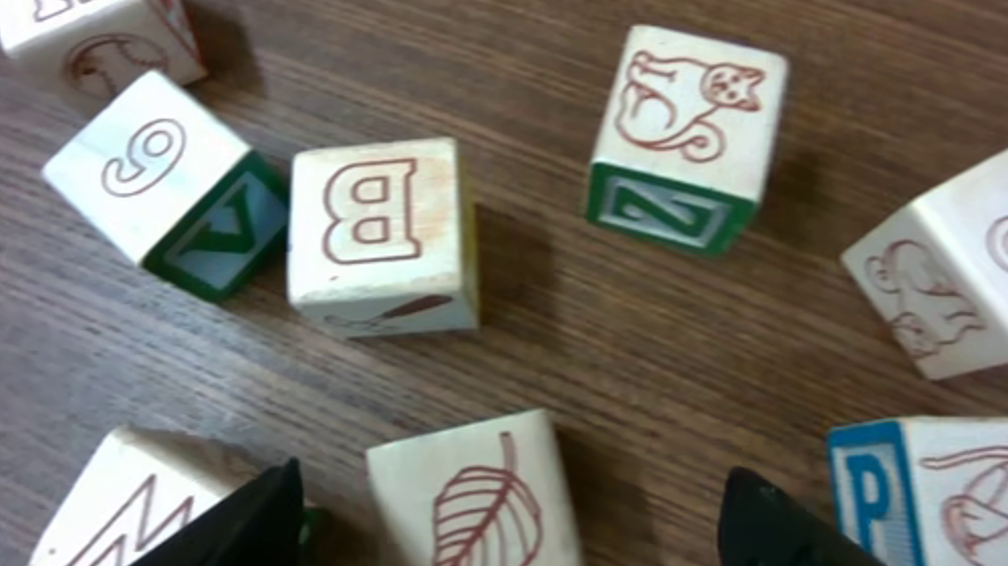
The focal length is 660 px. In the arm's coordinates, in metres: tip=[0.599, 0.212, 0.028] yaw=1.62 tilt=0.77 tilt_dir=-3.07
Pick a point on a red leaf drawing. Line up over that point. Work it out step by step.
Red leaf drawing: pixel (466, 502)
Going straight down, the gripper lands at: (508, 500)
Error right in the picture ≈ -0.006 m
Error up in the picture ≈ -0.001 m
Picture right, in the arm's axes = (cos(yaw), sin(yaw)) = (cos(1.62), sin(1.62)) = (-0.049, 0.999)
Picture up, in the arm's axes = (-sin(yaw), cos(yaw)) = (-0.999, -0.049)
Move = error right × picture right + error up × picture up = -0.006 × (-0.049, 0.999) + (-0.001) × (-0.999, -0.049) = (0.001, -0.006) m
New position = tip + move = (0.599, 0.212) + (0.001, -0.006) = (0.600, 0.206) m
Length of the move = √(0.001² + (-0.006)²) = 0.006 m
Already lined up (within 0.02 m)? 0.006 < 0.02, so yes
